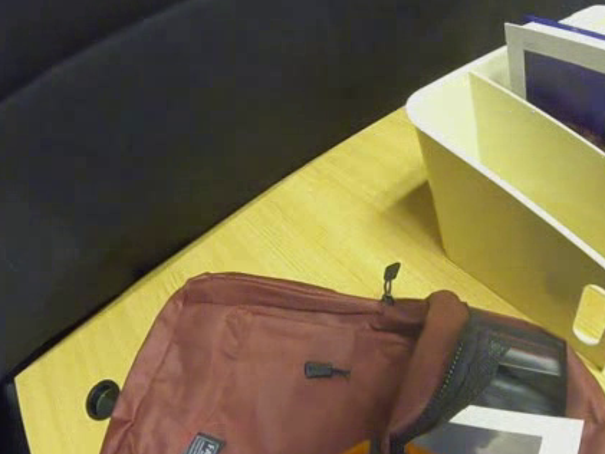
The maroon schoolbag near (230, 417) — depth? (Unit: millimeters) approximately 327 millimeters
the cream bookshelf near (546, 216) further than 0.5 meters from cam no
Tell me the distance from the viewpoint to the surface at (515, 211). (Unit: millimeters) approximately 294 millimeters
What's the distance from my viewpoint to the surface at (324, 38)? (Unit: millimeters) approximately 471 millimeters
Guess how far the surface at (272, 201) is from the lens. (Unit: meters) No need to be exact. approximately 0.61 meters
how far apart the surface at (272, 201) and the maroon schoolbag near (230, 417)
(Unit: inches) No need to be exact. approximately 14 inches
